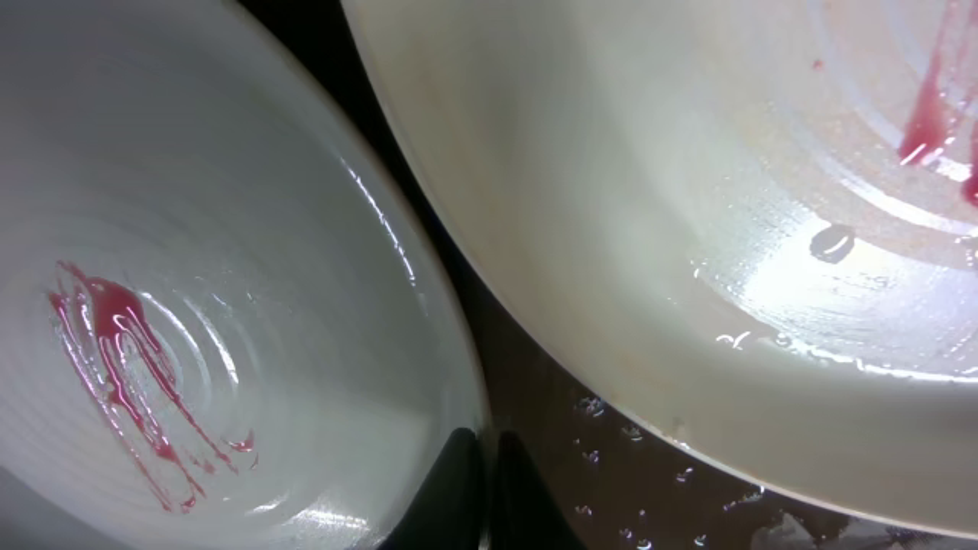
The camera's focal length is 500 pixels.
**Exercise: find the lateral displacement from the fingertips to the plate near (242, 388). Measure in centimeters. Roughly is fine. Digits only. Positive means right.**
-6

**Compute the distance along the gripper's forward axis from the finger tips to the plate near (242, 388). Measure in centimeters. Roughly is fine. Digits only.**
2

